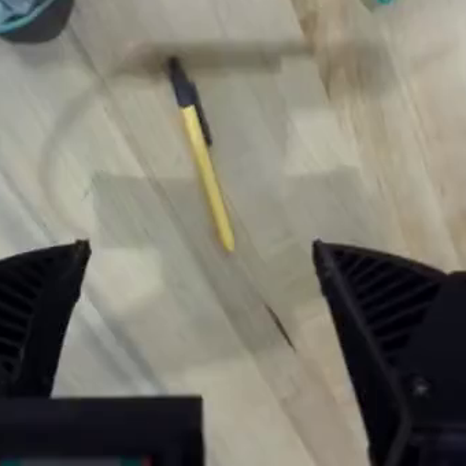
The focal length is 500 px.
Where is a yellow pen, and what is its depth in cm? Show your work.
Position in the image: (185, 89)
Edge pixels: (176, 58), (232, 251)
Size in the image = sqrt((232 - 176)^2 + (251 - 58)^2) = 201 px
True size ≈ 14.4 cm
Distance from the camera = focal length * true size / size in the image = 500 * 14.4 / 201 = 35.8 cm
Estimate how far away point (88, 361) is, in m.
0.412
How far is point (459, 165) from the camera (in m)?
0.368
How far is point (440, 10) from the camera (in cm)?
32.7
